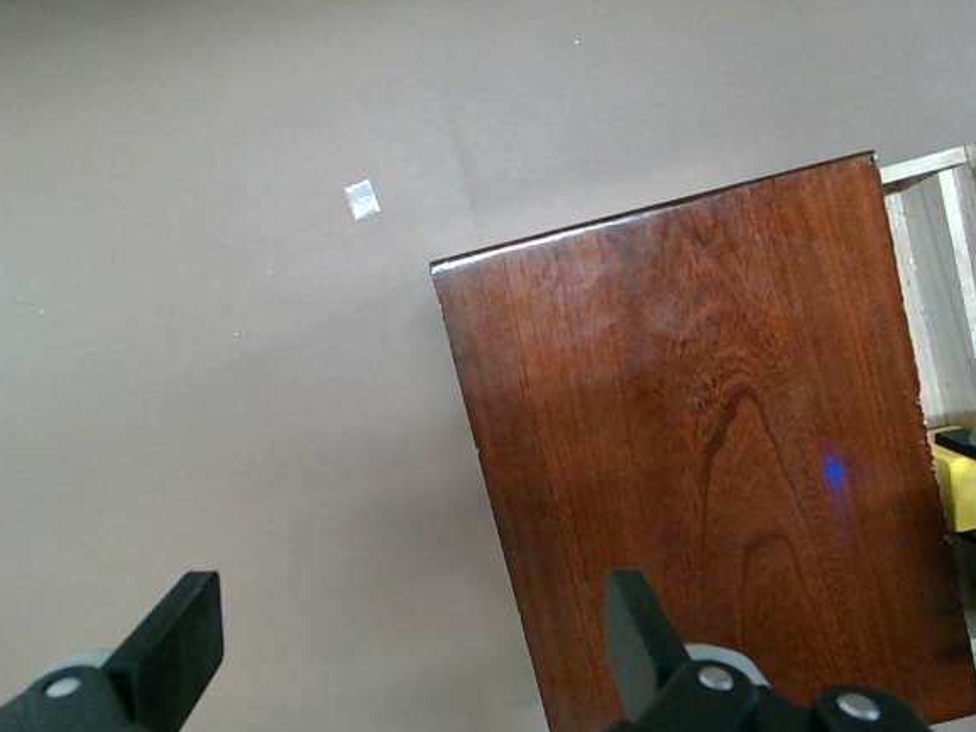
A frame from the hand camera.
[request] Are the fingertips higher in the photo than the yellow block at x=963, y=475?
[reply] nope
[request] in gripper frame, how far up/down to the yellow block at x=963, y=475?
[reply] down by 4.3 centimeters
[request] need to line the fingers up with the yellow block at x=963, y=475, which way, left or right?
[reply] right
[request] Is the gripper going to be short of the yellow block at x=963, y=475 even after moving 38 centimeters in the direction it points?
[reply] nope
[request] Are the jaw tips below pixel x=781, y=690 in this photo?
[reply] nope
